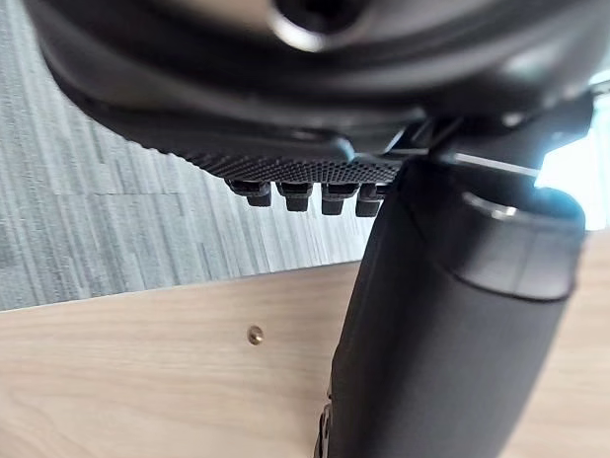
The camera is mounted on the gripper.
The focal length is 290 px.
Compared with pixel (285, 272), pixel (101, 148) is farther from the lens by 636 mm.
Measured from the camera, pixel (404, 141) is 50 mm away.
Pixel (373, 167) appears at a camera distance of 60 mm.
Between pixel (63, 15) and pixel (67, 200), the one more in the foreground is pixel (63, 15).
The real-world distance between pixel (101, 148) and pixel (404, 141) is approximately 889 mm.
